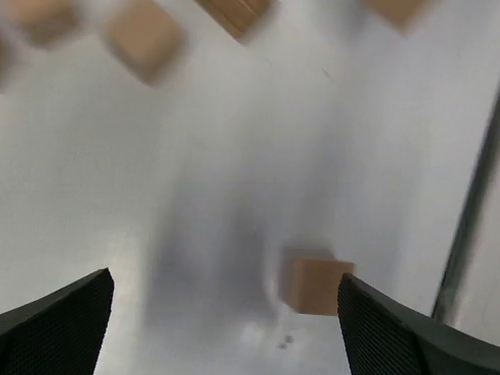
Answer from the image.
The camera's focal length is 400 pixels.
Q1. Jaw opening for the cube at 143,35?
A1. 0.038m

